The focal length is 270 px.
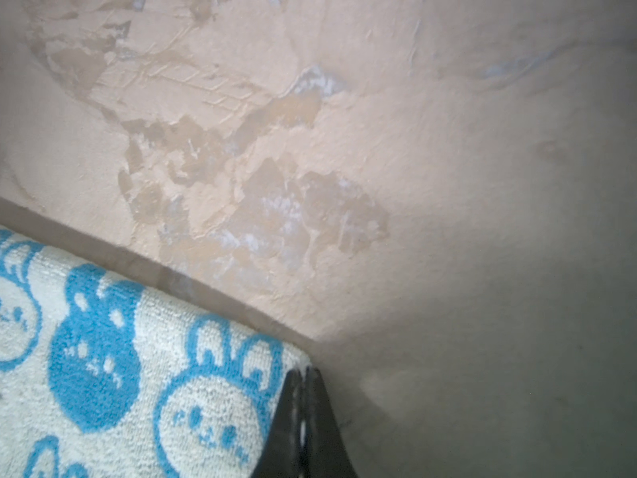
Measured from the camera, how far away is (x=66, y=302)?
114mm

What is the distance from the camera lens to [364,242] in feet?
0.332

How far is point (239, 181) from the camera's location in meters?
0.113

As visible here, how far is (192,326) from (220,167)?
0.063 m

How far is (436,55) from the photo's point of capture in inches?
4.06

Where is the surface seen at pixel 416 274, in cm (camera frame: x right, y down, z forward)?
(3.4, 1.1, 9.7)

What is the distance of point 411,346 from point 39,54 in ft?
0.789

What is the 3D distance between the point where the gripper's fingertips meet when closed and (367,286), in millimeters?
41

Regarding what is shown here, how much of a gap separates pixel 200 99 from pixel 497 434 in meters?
0.165

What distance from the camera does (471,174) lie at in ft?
0.318

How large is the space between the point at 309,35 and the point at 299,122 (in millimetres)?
37

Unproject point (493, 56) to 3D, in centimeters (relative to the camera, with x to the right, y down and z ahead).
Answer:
(6.2, -6.1, 9.9)

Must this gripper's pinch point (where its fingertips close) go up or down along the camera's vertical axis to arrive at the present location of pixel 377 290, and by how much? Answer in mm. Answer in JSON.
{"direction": "up", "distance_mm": 32}

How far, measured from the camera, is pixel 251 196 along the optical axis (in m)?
0.111

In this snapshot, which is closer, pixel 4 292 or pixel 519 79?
pixel 519 79

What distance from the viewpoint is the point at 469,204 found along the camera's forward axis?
0.096 m

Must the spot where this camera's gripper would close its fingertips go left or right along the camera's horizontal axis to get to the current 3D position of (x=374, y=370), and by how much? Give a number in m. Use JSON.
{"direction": "right", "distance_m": 0.026}

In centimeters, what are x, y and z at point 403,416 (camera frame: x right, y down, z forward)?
(2.8, 5.6, 9.3)

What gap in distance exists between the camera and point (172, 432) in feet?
0.333

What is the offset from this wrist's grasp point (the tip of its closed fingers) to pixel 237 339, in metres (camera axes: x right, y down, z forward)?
(-0.024, -0.014, 0.006)

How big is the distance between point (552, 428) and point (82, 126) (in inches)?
8.95

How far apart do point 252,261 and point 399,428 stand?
7.6 cm

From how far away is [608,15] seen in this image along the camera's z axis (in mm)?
94

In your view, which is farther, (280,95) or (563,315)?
(280,95)
